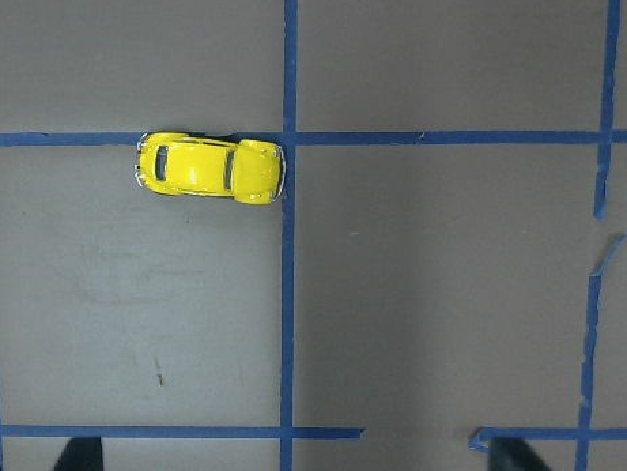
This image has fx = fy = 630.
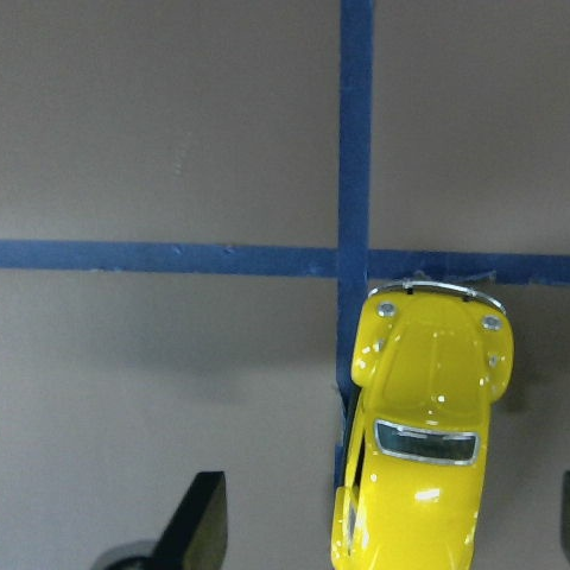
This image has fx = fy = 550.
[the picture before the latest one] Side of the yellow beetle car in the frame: left.
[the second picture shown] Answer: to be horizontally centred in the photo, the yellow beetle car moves left.
